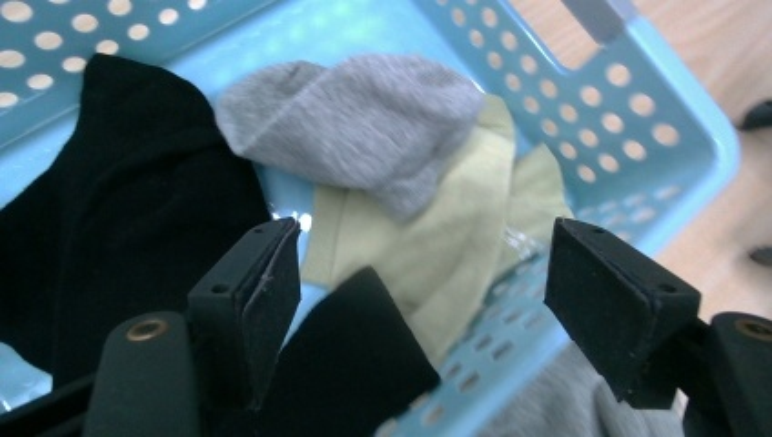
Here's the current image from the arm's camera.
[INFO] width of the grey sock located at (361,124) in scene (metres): 0.05
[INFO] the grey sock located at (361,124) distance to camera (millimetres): 143
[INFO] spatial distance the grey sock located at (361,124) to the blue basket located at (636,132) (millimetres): 116
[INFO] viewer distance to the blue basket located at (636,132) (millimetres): 165
